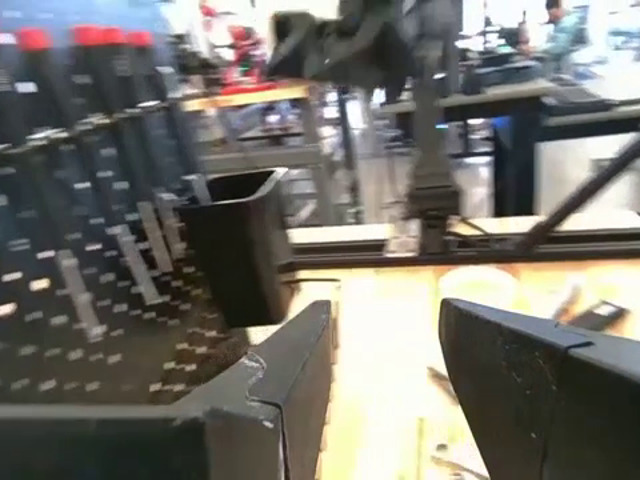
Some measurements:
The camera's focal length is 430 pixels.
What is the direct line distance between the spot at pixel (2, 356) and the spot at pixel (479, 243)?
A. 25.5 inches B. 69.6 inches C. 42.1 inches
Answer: A.
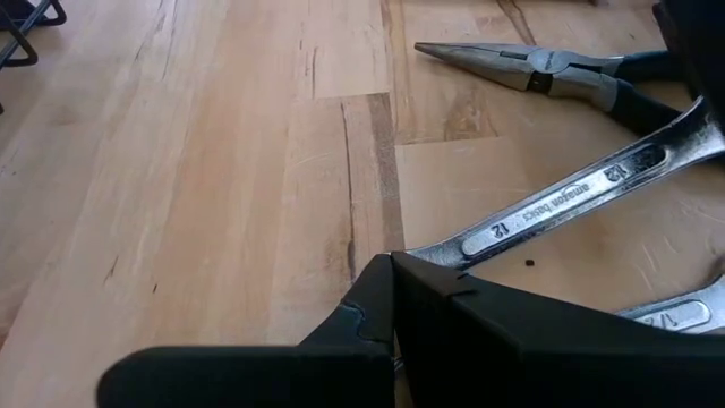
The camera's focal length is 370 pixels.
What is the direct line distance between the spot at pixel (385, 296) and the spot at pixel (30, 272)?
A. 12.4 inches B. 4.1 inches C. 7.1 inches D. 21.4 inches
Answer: B.
